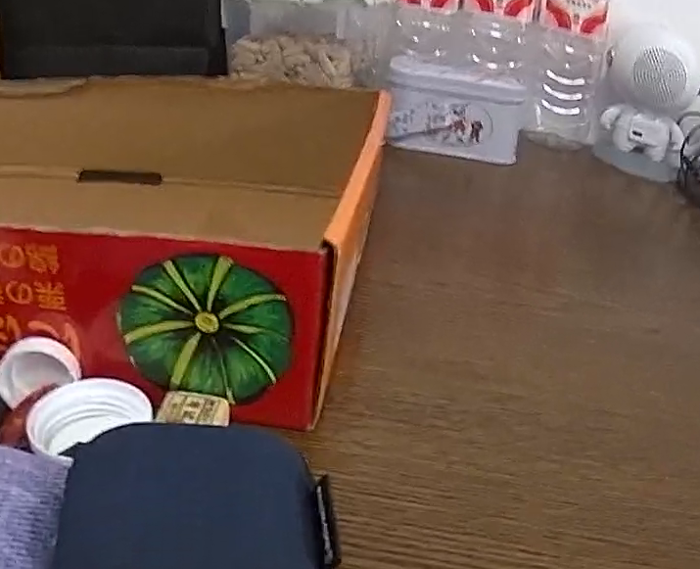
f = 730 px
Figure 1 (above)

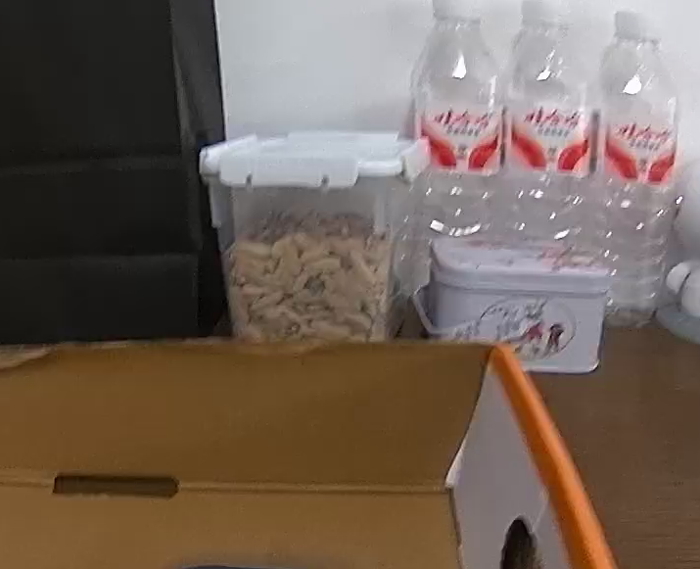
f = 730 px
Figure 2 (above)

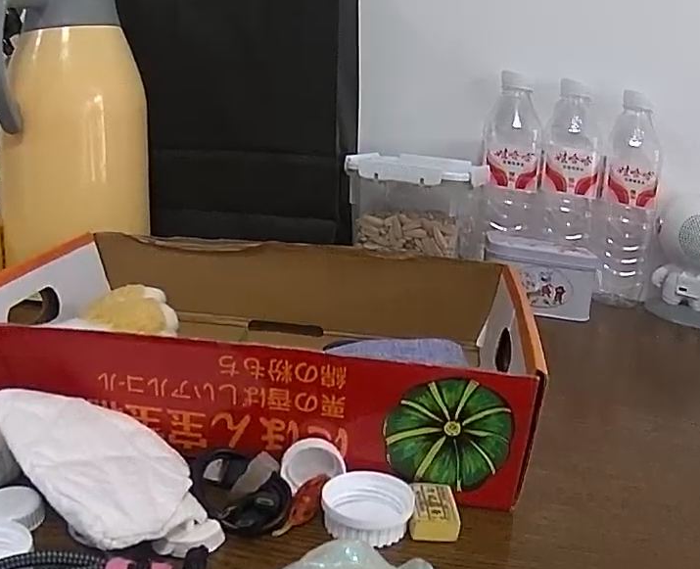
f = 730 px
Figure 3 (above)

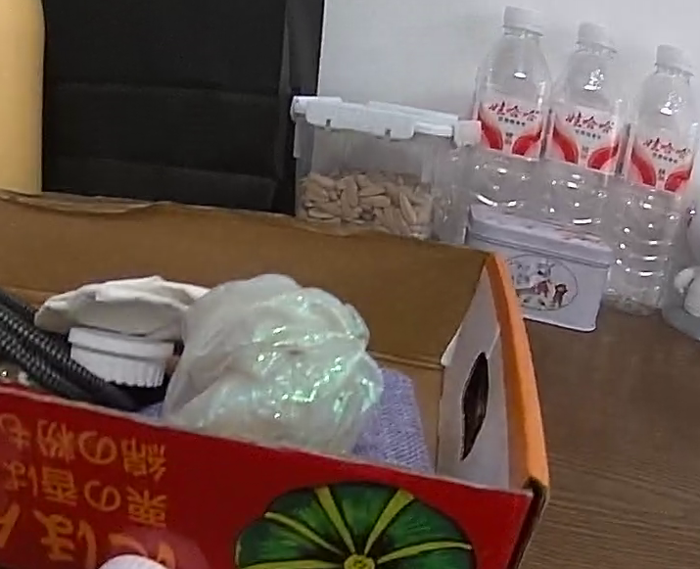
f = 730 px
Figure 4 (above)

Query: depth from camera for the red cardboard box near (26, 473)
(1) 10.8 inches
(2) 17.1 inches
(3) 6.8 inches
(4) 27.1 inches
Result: (3) 6.8 inches
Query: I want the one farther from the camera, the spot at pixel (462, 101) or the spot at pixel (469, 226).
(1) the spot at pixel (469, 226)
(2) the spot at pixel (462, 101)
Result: (2) the spot at pixel (462, 101)
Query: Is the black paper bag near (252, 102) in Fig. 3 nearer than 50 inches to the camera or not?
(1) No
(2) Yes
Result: (2) Yes
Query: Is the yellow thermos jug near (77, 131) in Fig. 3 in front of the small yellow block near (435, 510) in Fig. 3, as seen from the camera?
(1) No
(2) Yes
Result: (1) No
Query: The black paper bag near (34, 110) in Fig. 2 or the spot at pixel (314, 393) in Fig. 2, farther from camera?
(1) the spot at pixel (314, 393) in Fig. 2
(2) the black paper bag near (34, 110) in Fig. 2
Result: (2) the black paper bag near (34, 110) in Fig. 2
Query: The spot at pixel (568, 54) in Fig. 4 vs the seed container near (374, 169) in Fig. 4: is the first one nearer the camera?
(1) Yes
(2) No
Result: (2) No
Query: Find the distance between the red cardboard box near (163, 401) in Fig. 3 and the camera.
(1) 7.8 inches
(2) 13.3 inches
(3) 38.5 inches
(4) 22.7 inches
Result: (2) 13.3 inches
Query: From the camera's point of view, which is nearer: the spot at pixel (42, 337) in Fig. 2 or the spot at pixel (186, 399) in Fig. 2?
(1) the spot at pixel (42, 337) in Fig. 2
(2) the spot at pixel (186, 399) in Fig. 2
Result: (2) the spot at pixel (186, 399) in Fig. 2
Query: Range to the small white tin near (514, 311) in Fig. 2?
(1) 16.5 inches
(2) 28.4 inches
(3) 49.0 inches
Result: (1) 16.5 inches
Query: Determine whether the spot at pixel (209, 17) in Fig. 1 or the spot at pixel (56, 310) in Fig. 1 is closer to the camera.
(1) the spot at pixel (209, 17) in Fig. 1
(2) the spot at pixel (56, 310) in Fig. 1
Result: (2) the spot at pixel (56, 310) in Fig. 1
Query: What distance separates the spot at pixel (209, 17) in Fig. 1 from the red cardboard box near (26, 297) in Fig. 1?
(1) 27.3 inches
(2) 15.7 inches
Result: (2) 15.7 inches
